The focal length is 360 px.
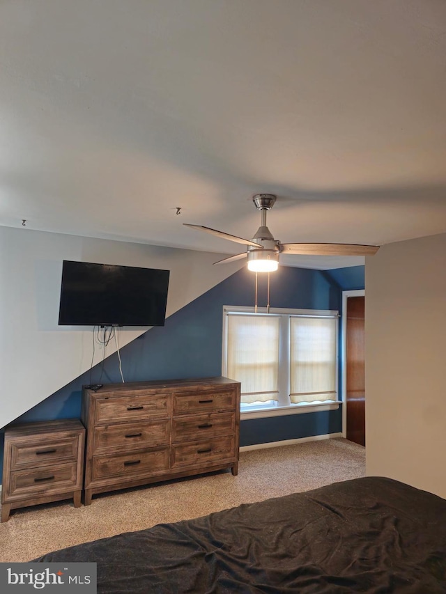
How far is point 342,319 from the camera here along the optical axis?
18.1 ft

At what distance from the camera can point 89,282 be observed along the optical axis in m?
3.39

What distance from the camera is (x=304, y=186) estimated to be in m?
2.08

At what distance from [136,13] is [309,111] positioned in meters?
0.69

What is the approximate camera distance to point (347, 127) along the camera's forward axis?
57.1 inches

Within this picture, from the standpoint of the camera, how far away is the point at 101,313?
137 inches

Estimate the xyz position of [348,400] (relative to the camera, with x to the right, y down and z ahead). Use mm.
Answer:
(1858, 1542, 5418)

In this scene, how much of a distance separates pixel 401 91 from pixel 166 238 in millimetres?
2674

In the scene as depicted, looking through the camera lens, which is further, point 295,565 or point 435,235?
point 435,235

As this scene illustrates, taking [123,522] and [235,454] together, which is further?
[235,454]

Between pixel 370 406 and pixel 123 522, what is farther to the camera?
pixel 370 406

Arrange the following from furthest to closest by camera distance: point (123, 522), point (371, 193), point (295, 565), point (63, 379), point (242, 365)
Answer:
point (242, 365), point (63, 379), point (123, 522), point (371, 193), point (295, 565)

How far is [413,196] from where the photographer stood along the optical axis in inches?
87.6

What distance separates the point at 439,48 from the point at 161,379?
12.3 feet

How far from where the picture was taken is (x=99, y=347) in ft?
12.3

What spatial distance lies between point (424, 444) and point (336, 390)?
2.31 m

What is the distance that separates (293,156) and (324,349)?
414 centimetres

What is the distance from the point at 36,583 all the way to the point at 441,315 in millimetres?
3248

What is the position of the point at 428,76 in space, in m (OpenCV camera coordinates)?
(0.64, -0.69, 1.14)

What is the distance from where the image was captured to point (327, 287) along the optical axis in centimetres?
544

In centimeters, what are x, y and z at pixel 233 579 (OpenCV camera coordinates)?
(4, 110, 142)

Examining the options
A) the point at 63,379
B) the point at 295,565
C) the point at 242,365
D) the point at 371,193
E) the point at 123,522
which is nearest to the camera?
the point at 295,565

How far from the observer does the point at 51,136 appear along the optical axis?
158 centimetres
